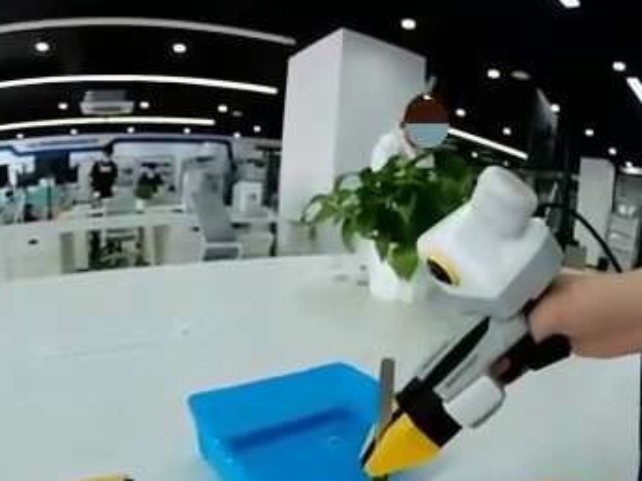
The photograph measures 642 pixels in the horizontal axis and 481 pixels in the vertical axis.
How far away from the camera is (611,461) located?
26.8 cm

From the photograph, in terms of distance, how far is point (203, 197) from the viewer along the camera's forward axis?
282.0 cm

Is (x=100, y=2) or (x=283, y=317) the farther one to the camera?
(x=100, y=2)

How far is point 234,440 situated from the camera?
0.315 m

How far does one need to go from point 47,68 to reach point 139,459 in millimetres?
4994

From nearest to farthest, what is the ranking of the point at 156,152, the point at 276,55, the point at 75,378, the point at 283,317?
the point at 75,378, the point at 283,317, the point at 276,55, the point at 156,152

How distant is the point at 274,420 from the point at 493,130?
17.090 feet

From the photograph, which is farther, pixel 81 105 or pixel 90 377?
pixel 81 105

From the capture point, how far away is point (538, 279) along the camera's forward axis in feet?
0.669

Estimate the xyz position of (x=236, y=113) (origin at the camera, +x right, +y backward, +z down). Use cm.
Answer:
(-111.6, -500.1, -171.6)

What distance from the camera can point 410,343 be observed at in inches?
23.42

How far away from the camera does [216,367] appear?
0.476m

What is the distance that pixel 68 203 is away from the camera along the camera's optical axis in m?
4.285

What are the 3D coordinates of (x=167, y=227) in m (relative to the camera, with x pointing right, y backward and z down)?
(-1.120, -2.741, -0.118)

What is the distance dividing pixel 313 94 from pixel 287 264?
2.584m

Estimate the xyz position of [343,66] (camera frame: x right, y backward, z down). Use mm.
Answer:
(175, -3084, -1469)

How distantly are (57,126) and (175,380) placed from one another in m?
5.413

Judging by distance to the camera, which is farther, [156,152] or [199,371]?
[156,152]

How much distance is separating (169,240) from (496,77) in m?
3.526

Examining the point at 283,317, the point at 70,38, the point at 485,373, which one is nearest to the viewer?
the point at 485,373

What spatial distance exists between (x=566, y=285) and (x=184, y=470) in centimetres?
32.0

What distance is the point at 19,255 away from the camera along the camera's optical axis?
6.355 feet

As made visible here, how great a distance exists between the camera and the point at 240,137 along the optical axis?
201.08 inches
